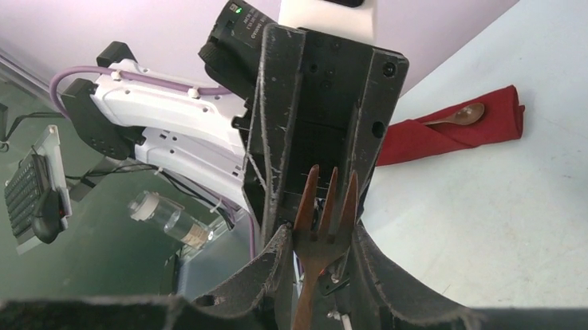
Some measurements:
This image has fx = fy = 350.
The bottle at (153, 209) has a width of 7.2 cm.
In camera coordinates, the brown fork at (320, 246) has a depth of 14.4 cm.
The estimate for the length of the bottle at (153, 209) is 21.2 cm.
